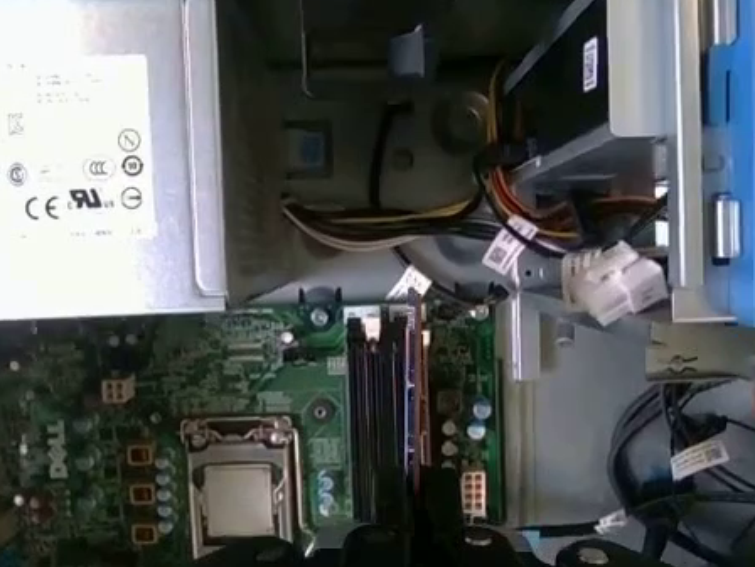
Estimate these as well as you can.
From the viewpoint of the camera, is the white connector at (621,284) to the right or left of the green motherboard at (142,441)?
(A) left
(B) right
B
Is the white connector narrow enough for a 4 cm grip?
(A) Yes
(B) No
A
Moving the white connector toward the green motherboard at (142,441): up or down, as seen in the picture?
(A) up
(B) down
B
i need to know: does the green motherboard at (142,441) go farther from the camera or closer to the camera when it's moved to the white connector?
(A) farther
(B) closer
B
